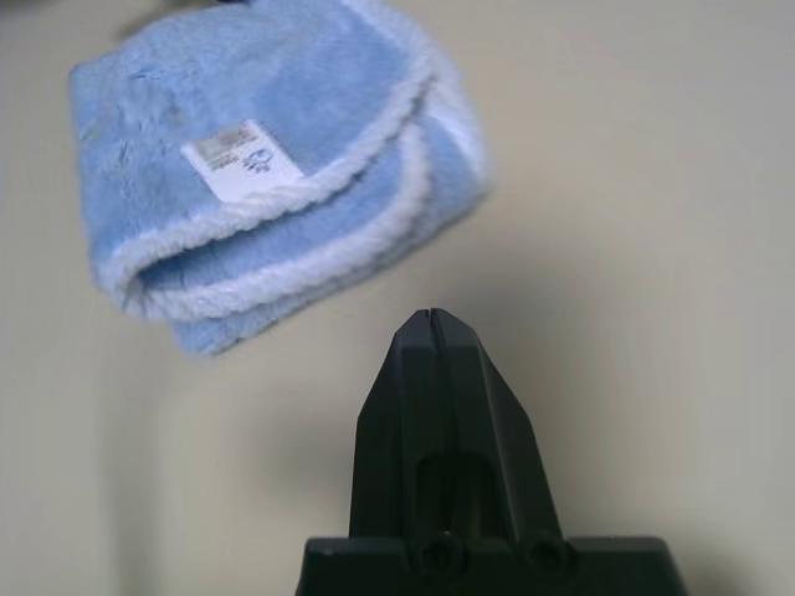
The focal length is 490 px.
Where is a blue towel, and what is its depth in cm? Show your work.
Position in the image: (277, 145)
Edges: (88, 238), (445, 55)
Span in pixels = sqrt((445 - 88)**2 + (238 - 55)**2) = 401 px
True span ~ 12.7 cm
Depth = focal length * true span / span in pixels = 490 * 12.7 / 401 = 15.5 cm
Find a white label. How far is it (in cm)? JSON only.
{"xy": [241, 162], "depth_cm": 14.7}
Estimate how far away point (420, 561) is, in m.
0.061
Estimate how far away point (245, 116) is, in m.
0.164
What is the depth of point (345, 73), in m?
0.167
